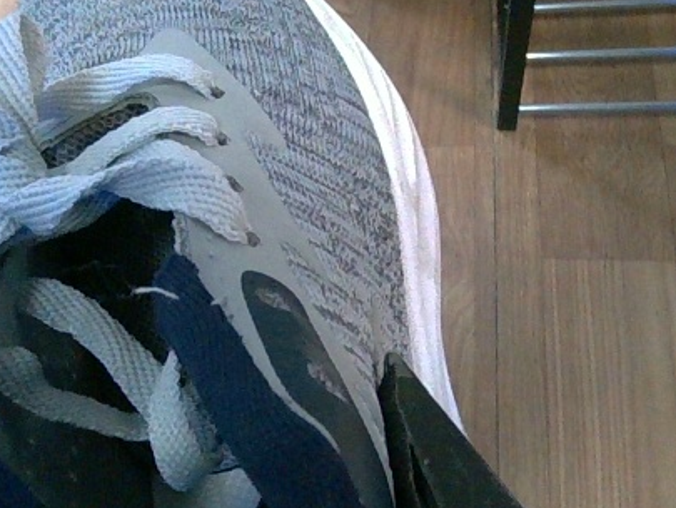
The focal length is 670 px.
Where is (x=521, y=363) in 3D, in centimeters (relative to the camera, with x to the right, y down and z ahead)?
(14.2, 8.4, 52.7)

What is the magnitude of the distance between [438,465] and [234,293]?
0.028 m

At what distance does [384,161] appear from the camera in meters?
0.132

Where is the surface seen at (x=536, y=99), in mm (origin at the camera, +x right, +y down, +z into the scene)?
(183, -143, 622)

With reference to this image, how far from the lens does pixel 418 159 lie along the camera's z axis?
151 mm

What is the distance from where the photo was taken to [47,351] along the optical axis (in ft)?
0.289

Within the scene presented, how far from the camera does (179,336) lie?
67 millimetres

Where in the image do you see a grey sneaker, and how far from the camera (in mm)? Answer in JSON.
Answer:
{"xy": [249, 107], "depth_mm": 113}

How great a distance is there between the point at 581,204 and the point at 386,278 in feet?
1.632

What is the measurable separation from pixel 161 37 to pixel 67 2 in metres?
0.030

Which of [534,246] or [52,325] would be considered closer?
[52,325]

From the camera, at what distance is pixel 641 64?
2.038ft

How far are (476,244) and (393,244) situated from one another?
460 mm

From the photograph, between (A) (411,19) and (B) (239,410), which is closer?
(B) (239,410)

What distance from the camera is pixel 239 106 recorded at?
11.0cm

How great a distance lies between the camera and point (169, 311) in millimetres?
68

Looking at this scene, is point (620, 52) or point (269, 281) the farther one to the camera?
point (620, 52)

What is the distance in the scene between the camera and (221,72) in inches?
4.64
